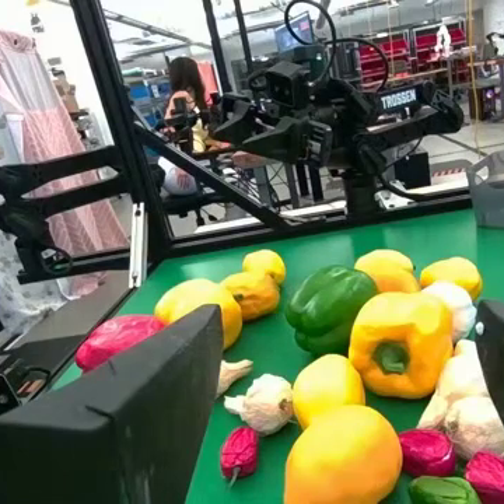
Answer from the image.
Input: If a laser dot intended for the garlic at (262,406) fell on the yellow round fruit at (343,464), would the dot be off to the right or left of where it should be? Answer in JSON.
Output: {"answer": "right"}
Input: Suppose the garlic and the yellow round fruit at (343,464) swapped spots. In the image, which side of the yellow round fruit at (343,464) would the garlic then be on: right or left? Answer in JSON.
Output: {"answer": "right"}
